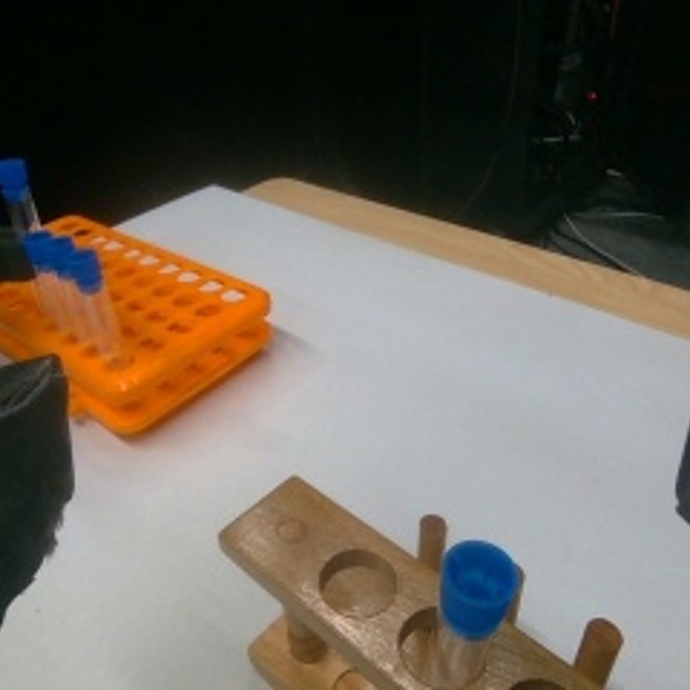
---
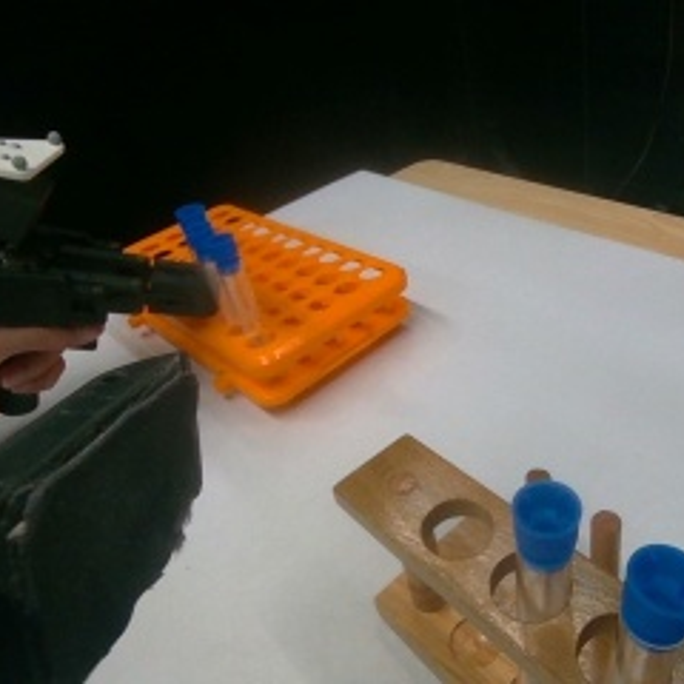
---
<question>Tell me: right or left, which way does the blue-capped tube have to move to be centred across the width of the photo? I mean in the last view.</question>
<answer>left</answer>
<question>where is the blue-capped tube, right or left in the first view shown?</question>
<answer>left</answer>
